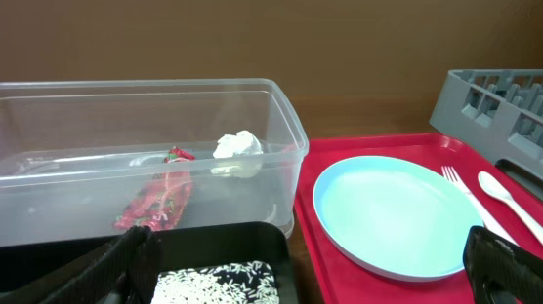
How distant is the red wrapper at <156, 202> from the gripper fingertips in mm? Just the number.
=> 200
